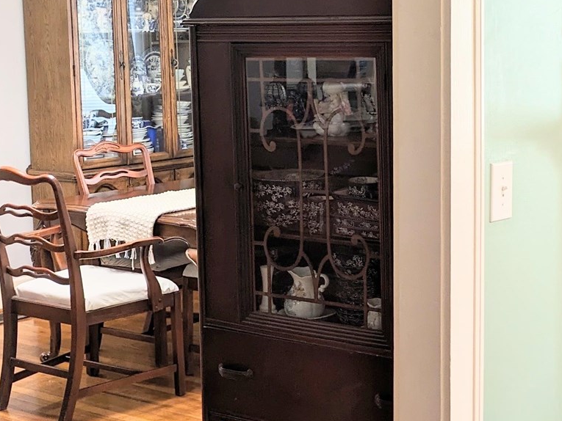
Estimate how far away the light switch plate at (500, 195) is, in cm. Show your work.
Edges: (501, 161), (501, 220)
Real span ~ 13.3 cm
Span in pixels = 220 - 161 = 59 px
Focal length ~ 1220 px
Distance = focal length * real span / span in pixels = 1220 * 13.3 / 59 = 275.0 cm
